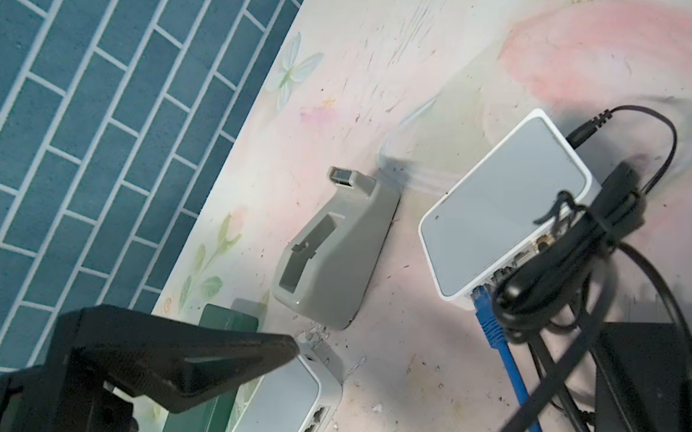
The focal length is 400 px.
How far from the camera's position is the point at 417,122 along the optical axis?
0.359 meters

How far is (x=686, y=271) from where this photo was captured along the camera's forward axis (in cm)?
17.4

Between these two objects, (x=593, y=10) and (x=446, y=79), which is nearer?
(x=593, y=10)

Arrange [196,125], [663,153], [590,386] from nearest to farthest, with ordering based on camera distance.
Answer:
[590,386] → [663,153] → [196,125]

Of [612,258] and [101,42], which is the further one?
[101,42]

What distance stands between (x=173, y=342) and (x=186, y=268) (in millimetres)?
437

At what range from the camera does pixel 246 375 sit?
18.4 cm

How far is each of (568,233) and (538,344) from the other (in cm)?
5.5

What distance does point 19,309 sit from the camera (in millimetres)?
574

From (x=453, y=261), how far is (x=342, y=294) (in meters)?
0.102

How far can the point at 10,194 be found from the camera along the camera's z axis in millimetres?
550

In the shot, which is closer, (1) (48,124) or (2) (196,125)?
(1) (48,124)

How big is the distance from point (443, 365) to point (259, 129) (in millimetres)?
421

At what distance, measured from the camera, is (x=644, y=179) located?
0.207 meters

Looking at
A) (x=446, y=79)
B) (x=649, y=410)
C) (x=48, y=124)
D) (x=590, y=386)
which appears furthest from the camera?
(x=48, y=124)

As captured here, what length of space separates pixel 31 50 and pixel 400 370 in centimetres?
54.3

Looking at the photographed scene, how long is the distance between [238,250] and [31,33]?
31.7 cm

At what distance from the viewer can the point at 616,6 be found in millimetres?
266

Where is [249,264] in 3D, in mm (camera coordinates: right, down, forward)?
(-104, 55, 463)

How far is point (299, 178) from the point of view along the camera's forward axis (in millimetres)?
459

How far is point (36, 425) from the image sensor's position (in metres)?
0.137

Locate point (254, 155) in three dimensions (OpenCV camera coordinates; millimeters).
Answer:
(-113, -67, 557)

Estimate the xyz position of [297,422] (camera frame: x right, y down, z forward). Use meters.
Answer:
(-0.035, 0.145, 0.286)
